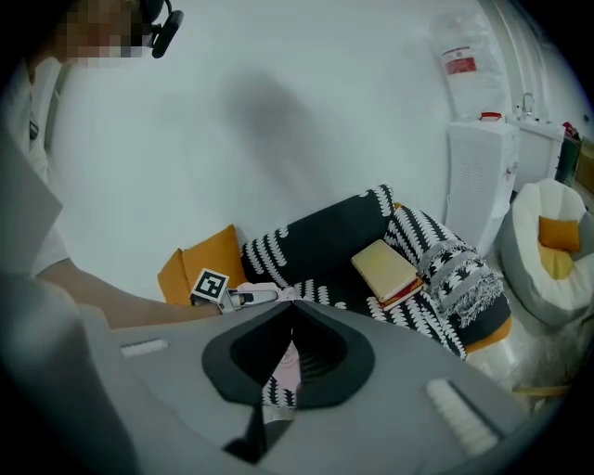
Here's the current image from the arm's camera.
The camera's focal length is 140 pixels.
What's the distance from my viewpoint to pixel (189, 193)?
639mm.
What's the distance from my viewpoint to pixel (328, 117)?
491mm.
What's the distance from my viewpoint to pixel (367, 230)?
671mm.
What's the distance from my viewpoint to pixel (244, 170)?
603mm.
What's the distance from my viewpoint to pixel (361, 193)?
648mm.
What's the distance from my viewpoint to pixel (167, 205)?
661mm.
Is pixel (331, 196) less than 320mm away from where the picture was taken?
No.
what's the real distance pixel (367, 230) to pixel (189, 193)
962mm.
